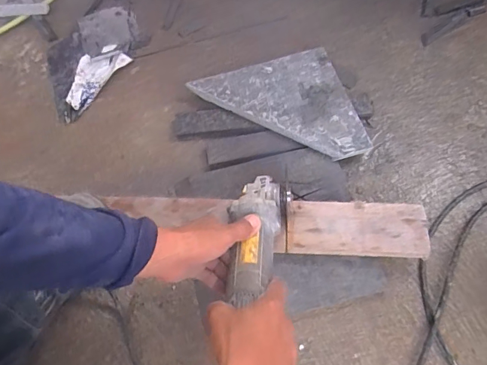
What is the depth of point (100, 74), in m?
0.80
